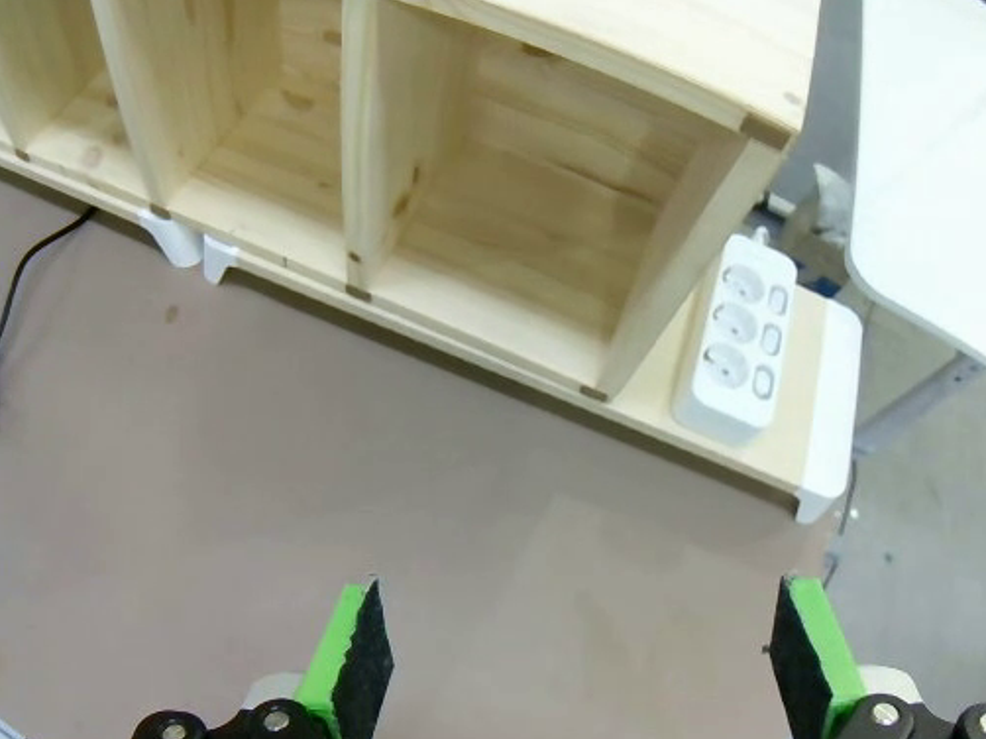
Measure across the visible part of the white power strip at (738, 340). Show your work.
Actual size ≈ 7.6 cm
Edges: (693, 329), (785, 352)
Size in pixels = √((785 - 693)² + (352 - 329)²) = 95 px
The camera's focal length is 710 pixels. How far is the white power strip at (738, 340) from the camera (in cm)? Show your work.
Depth = focal length × actual size / size in pixels = 710 × 7.6 / 95 = 56.8 cm
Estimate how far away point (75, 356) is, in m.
0.49
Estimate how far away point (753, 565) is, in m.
0.56
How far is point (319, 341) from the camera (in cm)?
55.0
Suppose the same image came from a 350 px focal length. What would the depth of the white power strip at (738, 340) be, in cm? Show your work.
Depth = focal length × actual size / size in pixels = 350 × 7.6 / 95 = 28.0 cm
